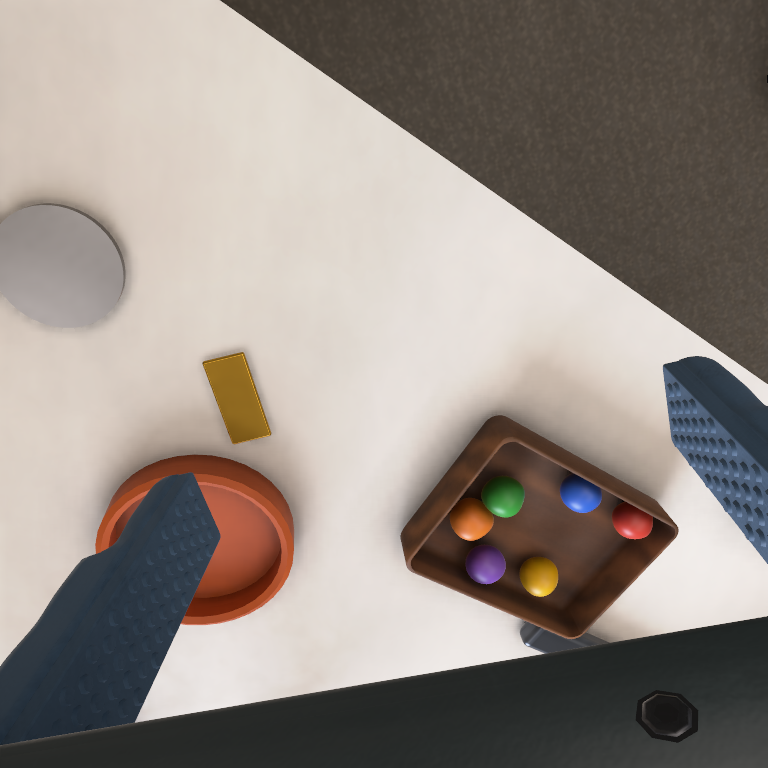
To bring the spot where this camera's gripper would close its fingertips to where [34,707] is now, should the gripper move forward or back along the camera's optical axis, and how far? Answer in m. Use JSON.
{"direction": "back", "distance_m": 0.058}

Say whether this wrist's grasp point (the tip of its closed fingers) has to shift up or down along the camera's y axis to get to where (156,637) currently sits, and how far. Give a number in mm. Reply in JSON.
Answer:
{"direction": "down", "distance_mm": 32}

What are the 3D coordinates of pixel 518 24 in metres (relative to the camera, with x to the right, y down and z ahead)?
(0.208, -0.556, 0.993)

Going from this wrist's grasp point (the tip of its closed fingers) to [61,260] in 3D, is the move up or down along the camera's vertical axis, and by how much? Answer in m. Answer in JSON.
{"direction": "up", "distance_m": 0.084}

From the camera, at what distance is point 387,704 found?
0.061 meters

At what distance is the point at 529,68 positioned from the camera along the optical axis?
40.23 inches

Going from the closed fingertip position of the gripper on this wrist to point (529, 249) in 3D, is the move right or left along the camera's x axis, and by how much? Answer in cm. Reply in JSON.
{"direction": "right", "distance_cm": 7.7}

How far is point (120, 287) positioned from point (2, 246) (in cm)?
6.1

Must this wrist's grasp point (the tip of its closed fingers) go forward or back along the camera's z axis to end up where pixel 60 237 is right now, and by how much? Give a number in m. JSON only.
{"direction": "forward", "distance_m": 0.190}

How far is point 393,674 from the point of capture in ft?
1.717

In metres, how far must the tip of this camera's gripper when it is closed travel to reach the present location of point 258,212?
0.243

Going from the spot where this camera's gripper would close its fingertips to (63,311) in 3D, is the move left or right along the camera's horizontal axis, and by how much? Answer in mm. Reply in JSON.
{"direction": "left", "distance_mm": 189}

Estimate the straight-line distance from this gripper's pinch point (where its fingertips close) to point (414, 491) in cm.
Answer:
30.1

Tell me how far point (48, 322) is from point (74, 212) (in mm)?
66

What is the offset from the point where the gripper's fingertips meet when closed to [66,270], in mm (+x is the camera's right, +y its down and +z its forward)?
(-182, -79, 198)

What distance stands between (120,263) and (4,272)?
61 mm

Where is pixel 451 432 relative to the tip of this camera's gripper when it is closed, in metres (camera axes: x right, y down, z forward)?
(0.035, 0.015, 0.277)

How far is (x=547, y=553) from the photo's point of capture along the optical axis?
0.482 m

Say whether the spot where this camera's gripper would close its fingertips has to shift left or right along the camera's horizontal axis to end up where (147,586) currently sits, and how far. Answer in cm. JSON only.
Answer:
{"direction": "left", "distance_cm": 5.6}

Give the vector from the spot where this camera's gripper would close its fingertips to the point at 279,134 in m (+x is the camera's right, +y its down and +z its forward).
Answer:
(-0.064, -0.148, 0.185)
